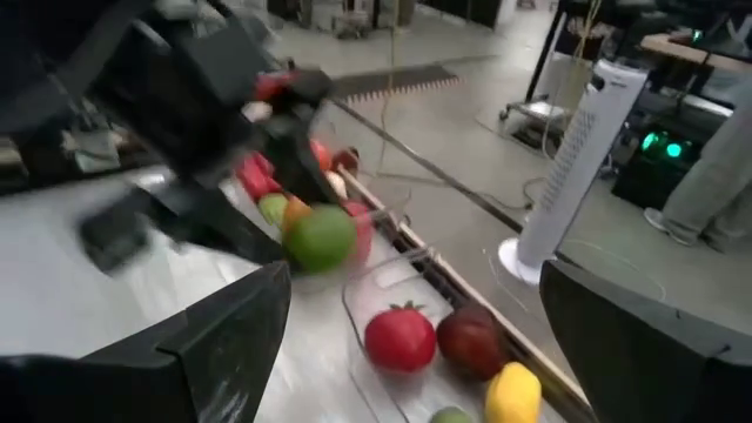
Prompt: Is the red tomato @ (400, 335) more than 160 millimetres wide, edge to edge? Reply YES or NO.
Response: NO

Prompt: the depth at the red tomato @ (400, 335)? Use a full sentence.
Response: From where the picture was taken, the red tomato @ (400, 335) is about 359 millimetres away.

